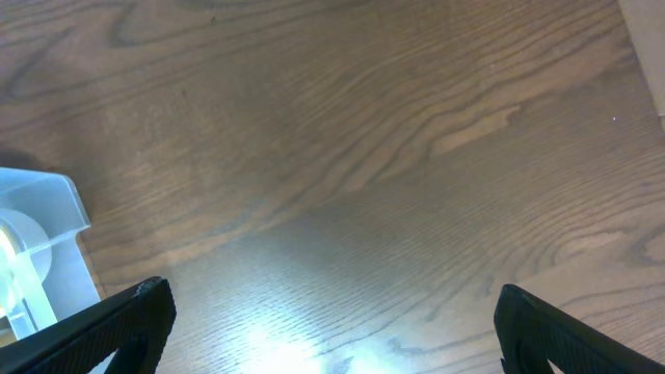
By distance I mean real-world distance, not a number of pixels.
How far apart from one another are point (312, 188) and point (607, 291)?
0.383 meters

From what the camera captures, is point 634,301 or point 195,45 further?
point 634,301

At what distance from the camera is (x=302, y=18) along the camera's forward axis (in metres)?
0.376

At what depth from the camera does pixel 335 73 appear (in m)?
0.381

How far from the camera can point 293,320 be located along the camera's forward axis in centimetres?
39.3

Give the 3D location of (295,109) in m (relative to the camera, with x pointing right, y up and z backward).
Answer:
(-0.038, 0.086, -0.381)

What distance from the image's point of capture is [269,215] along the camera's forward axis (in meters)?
0.385

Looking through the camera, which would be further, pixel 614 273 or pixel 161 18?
pixel 614 273

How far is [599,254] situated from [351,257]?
0.995ft

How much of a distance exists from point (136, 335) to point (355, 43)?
1.201ft

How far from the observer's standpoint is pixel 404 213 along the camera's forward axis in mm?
393

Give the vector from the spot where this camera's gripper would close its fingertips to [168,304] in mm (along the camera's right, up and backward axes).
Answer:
(-47, 0, -3)

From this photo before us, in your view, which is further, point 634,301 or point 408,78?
point 634,301

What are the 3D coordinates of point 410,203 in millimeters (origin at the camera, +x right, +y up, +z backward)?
(95, -20, -392)

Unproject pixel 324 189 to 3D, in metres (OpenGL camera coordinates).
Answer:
(-0.005, -0.005, -0.387)

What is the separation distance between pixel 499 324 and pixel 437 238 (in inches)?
12.37

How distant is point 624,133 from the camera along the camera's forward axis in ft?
1.315

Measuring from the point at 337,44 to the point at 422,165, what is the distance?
169mm

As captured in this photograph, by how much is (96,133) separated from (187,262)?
17.6cm

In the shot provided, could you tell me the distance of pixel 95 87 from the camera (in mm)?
369

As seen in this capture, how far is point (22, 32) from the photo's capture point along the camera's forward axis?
1.191 feet

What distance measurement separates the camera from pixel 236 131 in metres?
0.379

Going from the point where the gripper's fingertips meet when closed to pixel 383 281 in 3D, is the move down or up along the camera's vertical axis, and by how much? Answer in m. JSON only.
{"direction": "down", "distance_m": 0.077}

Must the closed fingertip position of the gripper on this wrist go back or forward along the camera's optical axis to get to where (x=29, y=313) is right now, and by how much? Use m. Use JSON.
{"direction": "forward", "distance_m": 0.161}

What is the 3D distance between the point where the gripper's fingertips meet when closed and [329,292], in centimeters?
31.1
